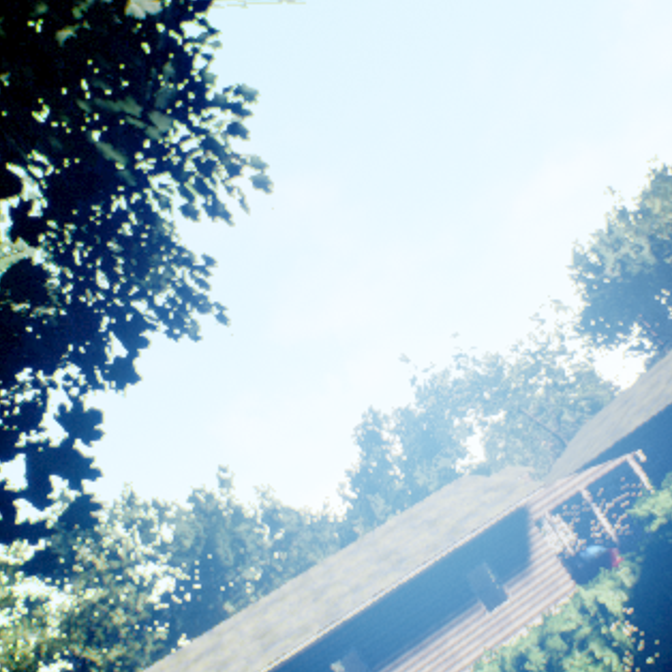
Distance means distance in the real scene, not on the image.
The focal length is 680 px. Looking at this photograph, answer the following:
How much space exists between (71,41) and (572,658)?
11593 millimetres

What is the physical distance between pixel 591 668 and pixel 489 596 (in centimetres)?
2033

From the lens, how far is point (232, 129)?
986cm

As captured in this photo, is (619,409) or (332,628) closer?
(332,628)

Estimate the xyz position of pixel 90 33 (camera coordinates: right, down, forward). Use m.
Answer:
(-2.33, -2.94, 7.16)

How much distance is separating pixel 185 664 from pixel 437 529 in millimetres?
9444

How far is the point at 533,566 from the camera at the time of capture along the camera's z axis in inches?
869

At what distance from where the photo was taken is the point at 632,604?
1176 cm

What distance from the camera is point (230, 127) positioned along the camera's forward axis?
9861 mm

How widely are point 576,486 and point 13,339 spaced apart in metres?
18.6

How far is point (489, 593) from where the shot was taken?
30347mm

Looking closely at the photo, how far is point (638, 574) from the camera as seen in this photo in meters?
11.9

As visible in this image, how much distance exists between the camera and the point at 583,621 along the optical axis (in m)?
11.6

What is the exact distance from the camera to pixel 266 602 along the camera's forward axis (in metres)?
25.4

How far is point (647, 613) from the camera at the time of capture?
11663mm

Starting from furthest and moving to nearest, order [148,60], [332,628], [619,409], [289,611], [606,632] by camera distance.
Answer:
[619,409]
[289,611]
[332,628]
[606,632]
[148,60]

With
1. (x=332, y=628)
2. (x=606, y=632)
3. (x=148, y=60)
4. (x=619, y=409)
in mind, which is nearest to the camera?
(x=148, y=60)

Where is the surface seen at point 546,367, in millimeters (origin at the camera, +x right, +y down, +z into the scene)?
(21193, 3204, 65951)

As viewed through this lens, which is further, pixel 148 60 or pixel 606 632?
pixel 606 632

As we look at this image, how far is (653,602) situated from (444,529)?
445 inches

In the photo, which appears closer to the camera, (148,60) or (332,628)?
(148,60)

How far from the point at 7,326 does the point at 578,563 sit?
22402mm

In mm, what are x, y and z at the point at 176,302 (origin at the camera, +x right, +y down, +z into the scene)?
(-2412, -491, 11178)
